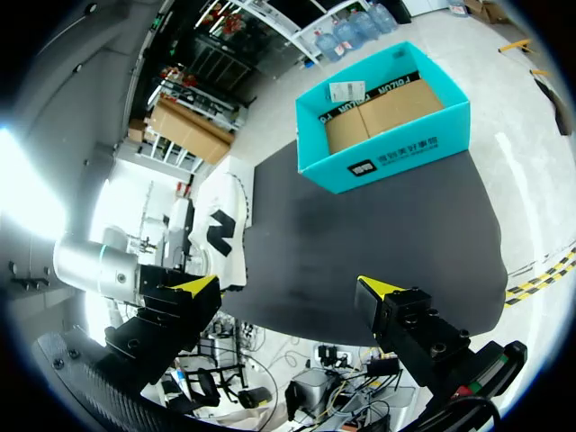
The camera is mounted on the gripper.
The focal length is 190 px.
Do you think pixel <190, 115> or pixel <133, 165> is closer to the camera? Pixel <190, 115>.
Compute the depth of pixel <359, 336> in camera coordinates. About 36.5 cm.
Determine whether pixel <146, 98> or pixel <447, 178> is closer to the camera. Pixel <447, 178> is nearer the lens.
